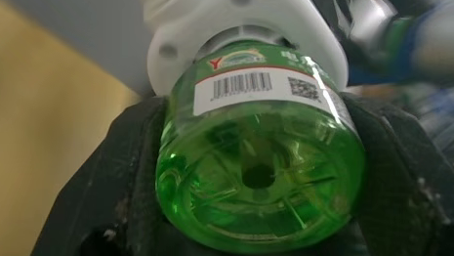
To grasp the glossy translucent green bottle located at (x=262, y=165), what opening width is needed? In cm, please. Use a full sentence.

The glossy translucent green bottle located at (x=262, y=165) is approximately 4.1 cm in width.

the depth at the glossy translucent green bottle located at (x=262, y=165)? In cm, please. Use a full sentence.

Looking through the camera, the glossy translucent green bottle located at (x=262, y=165) is about 7.7 cm away.

